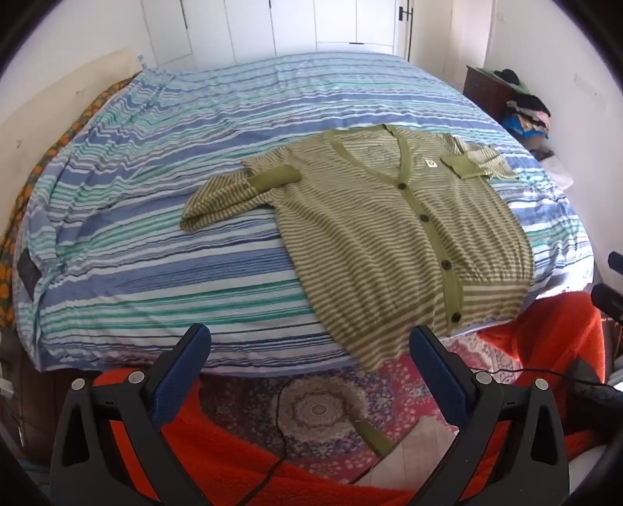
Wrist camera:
Ranking the point at (473, 356) and the point at (305, 73) by depth, the farther comes out as the point at (305, 73).
Ranking the point at (238, 74) and the point at (402, 124) by depth, the farther comes out as the point at (238, 74).
Ranking the point at (467, 387) and the point at (412, 174) by depth, the farther comes out as the point at (412, 174).
